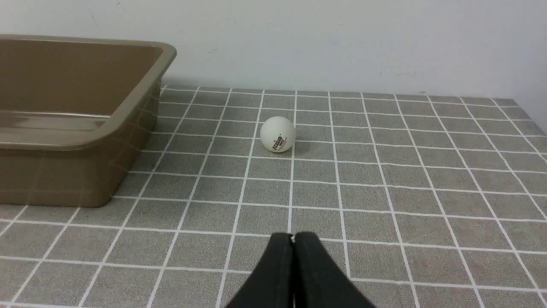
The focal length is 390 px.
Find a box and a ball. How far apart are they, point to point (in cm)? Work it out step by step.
Box: pixel (106, 132), depth ≈ 30.3 cm
Ball: pixel (277, 134), depth ≈ 43.8 cm
Difference in the image plane ≈ 13.2 cm
Depth difference = 43.8 − 30.3 = 13.5 cm
Straight-line distance = √(difference in the image plane² + depth difference²) = √(13.2² + 13.5²) = 18.9 cm
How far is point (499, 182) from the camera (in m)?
0.424
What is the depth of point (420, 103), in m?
0.572
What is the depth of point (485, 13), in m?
0.523
